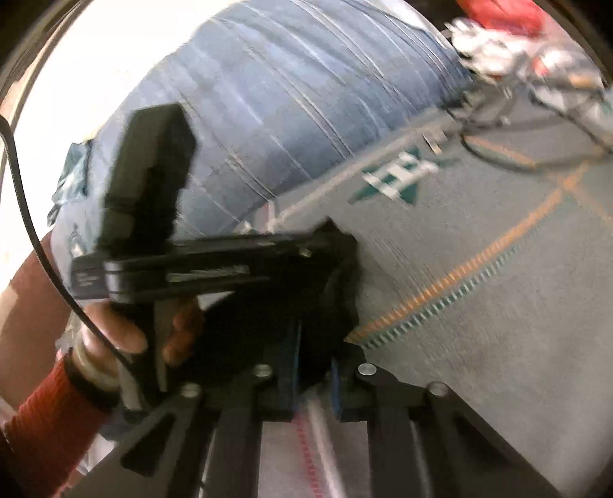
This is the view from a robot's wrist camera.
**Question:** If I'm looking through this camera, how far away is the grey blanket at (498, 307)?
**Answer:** ~0.090 metres

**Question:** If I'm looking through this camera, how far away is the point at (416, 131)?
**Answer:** ~0.257 metres

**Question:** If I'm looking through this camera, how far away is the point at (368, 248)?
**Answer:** ~0.167 metres

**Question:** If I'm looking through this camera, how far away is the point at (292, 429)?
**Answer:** ~0.118 metres

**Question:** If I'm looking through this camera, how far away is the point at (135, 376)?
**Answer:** ~0.105 metres

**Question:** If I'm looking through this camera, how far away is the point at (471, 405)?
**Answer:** ~0.073 metres

